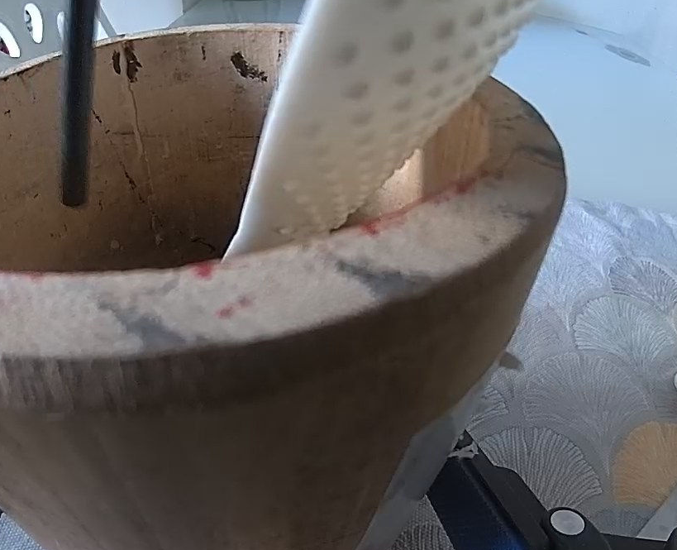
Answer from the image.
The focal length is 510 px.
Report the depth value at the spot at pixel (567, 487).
198 millimetres

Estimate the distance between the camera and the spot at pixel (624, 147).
453 millimetres

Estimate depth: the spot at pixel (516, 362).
246 millimetres

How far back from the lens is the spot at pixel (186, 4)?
709 millimetres

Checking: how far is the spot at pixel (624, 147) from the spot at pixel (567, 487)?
389 millimetres

